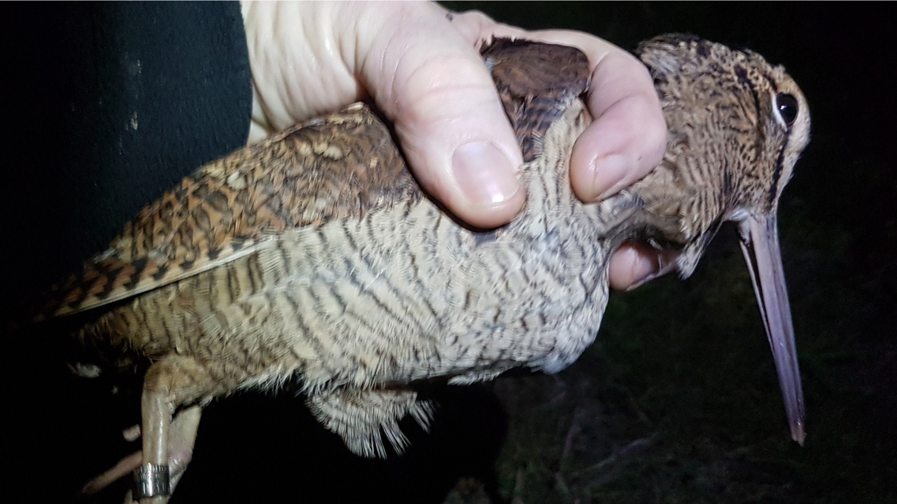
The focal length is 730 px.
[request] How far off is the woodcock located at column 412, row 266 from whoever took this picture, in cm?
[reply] 20.8 centimeters.
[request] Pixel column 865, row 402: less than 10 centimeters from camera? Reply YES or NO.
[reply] NO.
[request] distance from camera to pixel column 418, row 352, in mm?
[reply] 221 millimeters.
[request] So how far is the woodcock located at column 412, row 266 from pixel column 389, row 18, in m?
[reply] 0.094 meters.
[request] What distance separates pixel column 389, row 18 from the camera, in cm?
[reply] 24.8 centimeters.
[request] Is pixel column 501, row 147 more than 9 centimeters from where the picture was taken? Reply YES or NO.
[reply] YES.
